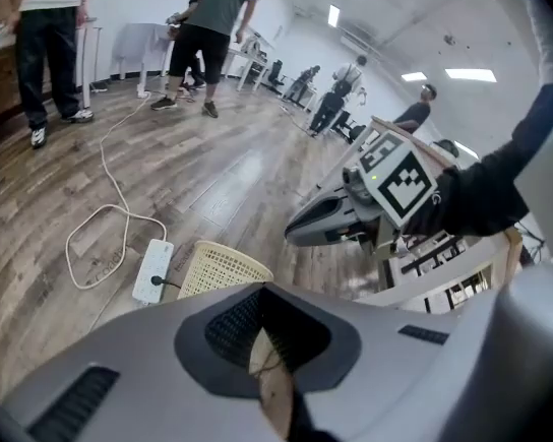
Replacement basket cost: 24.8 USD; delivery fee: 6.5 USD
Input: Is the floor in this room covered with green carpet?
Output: No, the floor has a wood-plank look.
Input: Is distance camera to the white power strip at x=152, y=270 smaller than 20cm?
Output: no
Input: What depth would a depth sensor at the camera report for point x=303, y=119?
Output: 347.9cm
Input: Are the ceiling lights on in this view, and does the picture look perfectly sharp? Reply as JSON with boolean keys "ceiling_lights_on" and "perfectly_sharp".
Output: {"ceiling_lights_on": true, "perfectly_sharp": false}
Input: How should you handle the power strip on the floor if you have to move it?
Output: Gently, without tugging its cord.
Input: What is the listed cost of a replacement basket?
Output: The replacement basket is listed at 24.8 USD.
